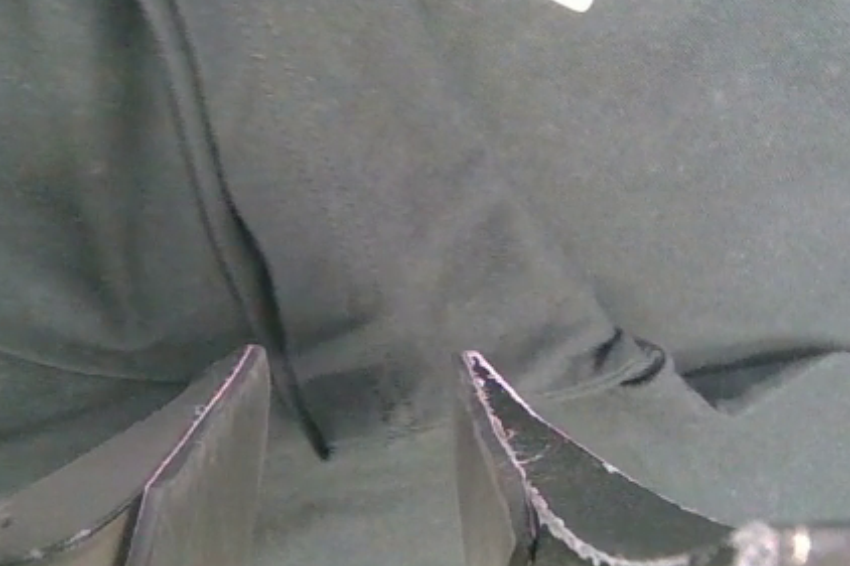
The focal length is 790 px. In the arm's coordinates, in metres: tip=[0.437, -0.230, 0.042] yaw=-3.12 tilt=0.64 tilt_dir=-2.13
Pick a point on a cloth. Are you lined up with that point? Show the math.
Cloth: at (119, 97)
Where the gripper would land, going straight down: (318, 317)
Error right in the image ≈ -0.036 m
Error up in the image ≈ 0.048 m
Image right, in the arm's axes = (cos(yaw), sin(yaw)) = (cos(-3.12), sin(-3.12)) = (-1.000, -0.022)
Image up, in the arm's axes = (-sin(yaw), cos(yaw)) = (0.022, -1.000)
Move = error right * image right + error up * image up = -0.036 * (-1.000, -0.022) + 0.048 * (0.022, -1.000) = (0.037, -0.047) m
New position = tip + move = (0.437, -0.230) + (0.037, -0.047) = (0.474, -0.277) m
Distance to move = sqrt(0.037^2 + (-0.047)^2) = 0.060 m
Lined up (within 0.02 m)? 0.060 >= 0.02, so no
